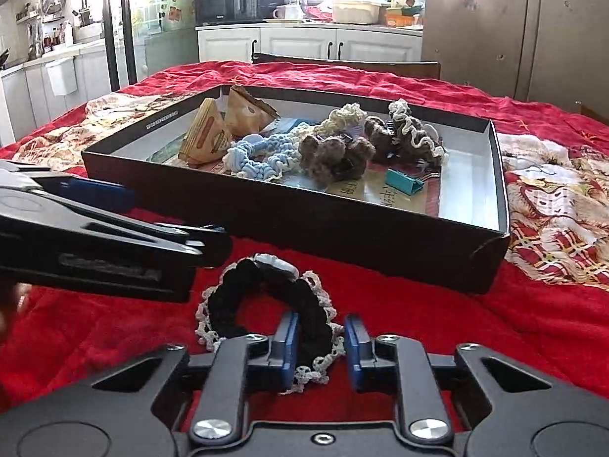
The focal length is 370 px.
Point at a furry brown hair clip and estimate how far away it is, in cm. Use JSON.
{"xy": [337, 158], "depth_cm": 26.6}
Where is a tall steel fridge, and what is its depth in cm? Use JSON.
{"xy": [537, 8], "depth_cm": 101.3}
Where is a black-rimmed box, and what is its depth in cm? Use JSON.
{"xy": [446, 236], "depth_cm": 17.8}
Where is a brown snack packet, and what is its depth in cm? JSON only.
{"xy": [249, 113], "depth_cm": 33.2}
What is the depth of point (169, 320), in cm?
17.0
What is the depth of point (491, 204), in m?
0.234
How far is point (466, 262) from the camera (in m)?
0.181
